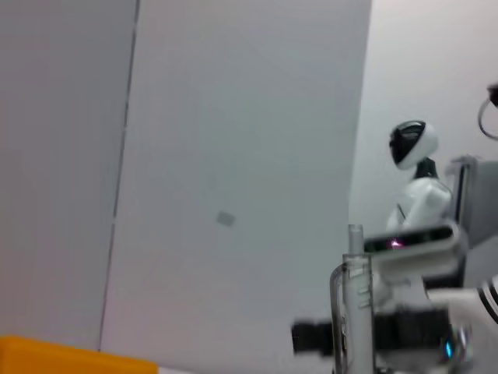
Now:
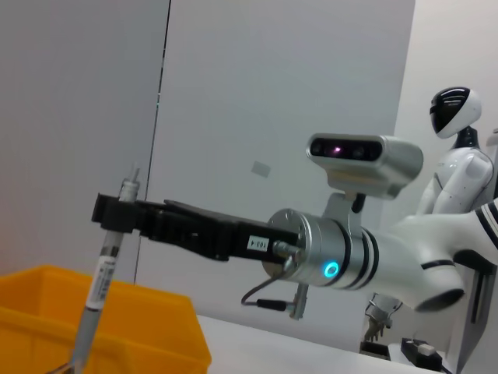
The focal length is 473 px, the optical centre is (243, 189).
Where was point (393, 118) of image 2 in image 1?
[350, 166]
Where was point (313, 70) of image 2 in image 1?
[272, 121]
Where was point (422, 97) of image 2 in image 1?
[381, 129]
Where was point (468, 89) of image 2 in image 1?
[424, 123]
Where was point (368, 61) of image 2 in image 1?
[324, 112]
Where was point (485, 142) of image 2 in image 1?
[444, 172]
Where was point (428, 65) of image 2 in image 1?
[385, 99]
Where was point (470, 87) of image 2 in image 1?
[426, 121]
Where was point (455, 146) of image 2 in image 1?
[415, 176]
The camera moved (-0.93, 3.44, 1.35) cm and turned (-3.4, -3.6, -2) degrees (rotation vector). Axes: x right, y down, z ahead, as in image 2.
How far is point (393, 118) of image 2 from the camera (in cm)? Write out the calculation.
Same point in image 1: (350, 166)
Lens distortion: small
Corrected for the turn = (350, 166) rotated by (3.4, 3.6, 2) degrees = (384, 141)
Parallax in y = 141 - 118 = 23 px
Pixels from centre = 141 - 189 = -48 px
Depth = (focal length * move down - pixels from centre * move ahead) / parallax = (473 * 3.44 - (-48) * 1.35) / 23 = (1627.12 - (-64.8)) / 23 = 1691.92 / 23 = 73.6 cm
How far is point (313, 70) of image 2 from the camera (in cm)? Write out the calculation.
Same point in image 1: (272, 121)
Lens distortion: small
Corrected for the turn = (272, 121) rotated by (3.4, 3.6, 2) degrees = (305, 93)
Parallax in y = 93 - 70 = 23 px
Pixels from centre = 93 - 189 = -96 px
Depth = (focal length * move down - pixels from centre * move ahead) / parallax = (473 * 3.44 - (-96) * 1.35) / 23 = (1627.12 - (-129.6)) / 23 = 1756.72 / 23 = 76.4 cm
